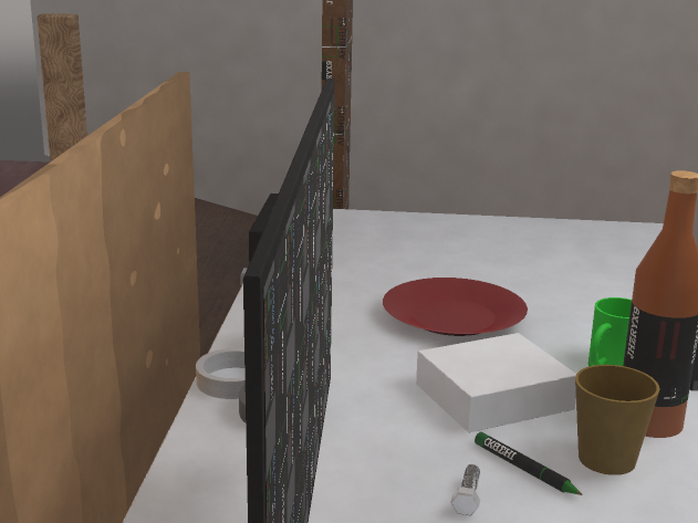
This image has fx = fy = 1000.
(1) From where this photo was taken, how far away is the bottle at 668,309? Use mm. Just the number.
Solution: 1094
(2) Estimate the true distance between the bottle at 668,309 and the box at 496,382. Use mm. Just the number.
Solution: 211
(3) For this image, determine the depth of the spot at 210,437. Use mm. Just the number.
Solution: 1129
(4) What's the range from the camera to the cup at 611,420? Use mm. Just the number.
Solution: 1042
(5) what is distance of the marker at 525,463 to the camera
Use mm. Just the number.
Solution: 1068
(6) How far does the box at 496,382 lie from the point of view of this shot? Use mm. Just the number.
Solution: 1169
